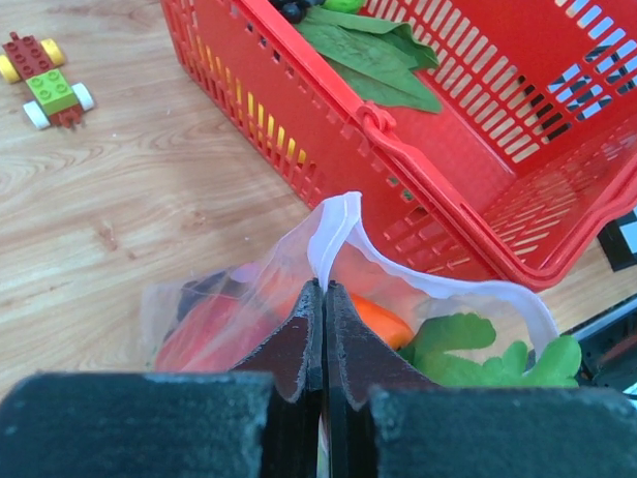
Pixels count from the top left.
Of the spot at 246,27 and the spot at 20,320, the camera is closer to the spot at 246,27.
Between the spot at 284,40 and the spot at 332,267, the one more in the foreground is the spot at 332,267.
The direct distance between the spot at 246,27 and the spot at 163,324 works out to 28 centimeters.
From the lens, the spot at 296,84 is about 33 centimeters away.
Comparing the spot at 474,108 and the spot at 163,324, the more distant object is the spot at 474,108.
The distance from the spot at 296,84 to the spot at 284,40 is 5 centimeters.
